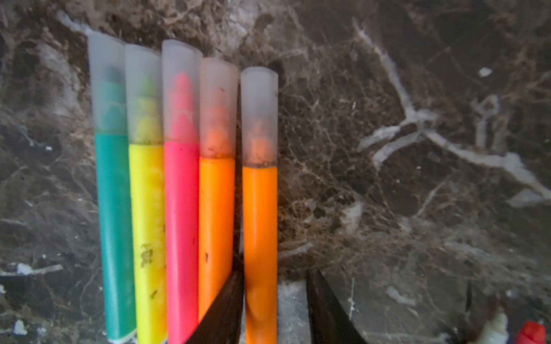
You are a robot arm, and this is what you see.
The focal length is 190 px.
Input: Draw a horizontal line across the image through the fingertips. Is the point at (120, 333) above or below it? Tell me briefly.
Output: The point at (120, 333) appears below the fingertips in the image.
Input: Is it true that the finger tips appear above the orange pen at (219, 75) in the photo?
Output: No.
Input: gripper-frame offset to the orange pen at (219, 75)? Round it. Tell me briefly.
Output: The fingertips need to go 2 cm left, 9 cm up and 2 cm forward.
